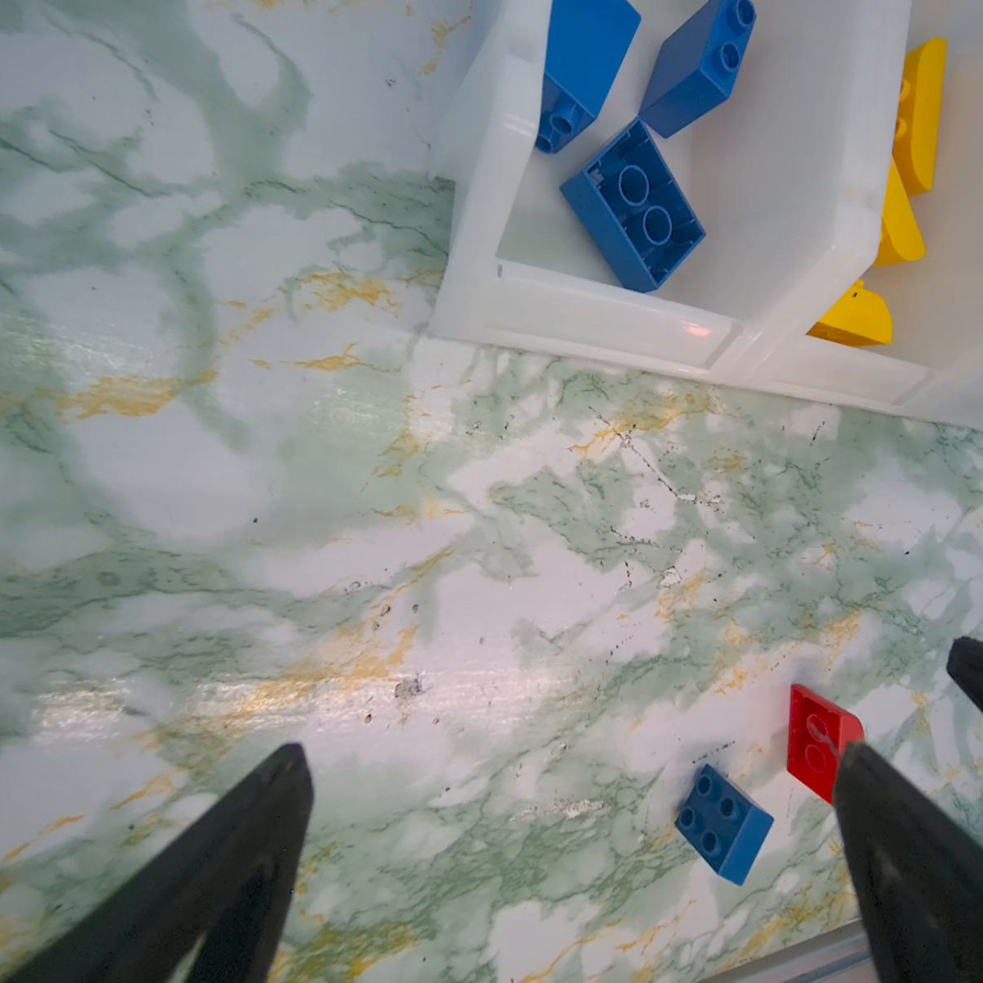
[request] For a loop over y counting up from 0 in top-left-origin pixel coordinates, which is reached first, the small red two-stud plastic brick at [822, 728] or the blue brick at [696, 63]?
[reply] the blue brick
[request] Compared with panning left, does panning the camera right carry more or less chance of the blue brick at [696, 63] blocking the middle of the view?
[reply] more
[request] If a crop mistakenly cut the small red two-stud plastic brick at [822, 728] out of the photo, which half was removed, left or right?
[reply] right
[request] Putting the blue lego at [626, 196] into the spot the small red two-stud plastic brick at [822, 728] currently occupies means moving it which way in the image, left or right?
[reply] right
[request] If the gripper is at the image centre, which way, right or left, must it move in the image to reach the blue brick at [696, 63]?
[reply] right
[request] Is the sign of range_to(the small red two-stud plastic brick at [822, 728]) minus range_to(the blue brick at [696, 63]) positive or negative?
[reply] positive
